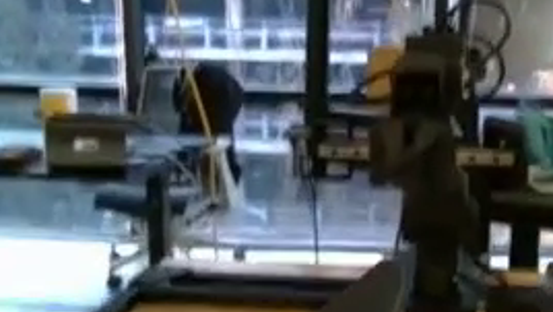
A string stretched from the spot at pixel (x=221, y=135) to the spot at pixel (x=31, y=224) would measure 1.2 m.
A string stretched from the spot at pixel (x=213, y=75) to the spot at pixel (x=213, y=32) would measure 0.3 m.
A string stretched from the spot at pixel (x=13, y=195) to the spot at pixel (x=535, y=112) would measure 3.2 m.
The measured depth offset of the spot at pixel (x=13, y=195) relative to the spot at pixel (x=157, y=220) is 1.3 m.
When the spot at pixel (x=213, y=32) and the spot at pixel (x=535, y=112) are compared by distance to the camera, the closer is the spot at pixel (x=535, y=112).
